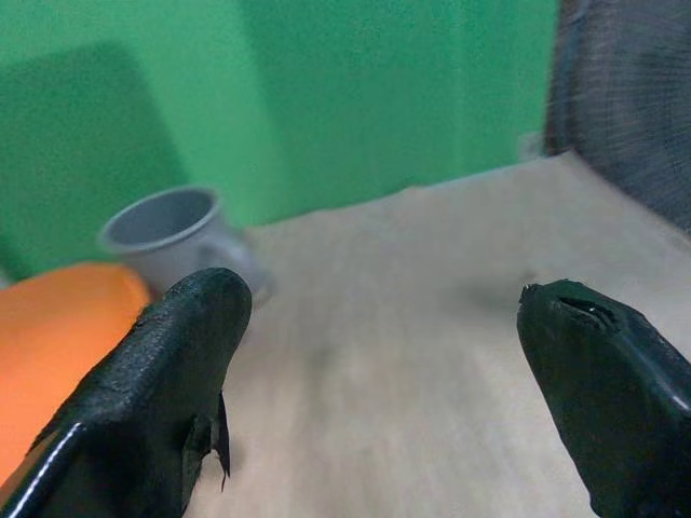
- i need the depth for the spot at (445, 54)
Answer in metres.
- Approx. 0.350 m
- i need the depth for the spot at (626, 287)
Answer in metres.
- Approx. 0.271 m
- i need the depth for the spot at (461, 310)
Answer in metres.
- Approx. 0.276 m
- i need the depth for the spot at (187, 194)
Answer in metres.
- Approx. 0.315 m
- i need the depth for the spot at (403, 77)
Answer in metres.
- Approx. 0.355 m
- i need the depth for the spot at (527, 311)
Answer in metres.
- Approx. 0.096 m
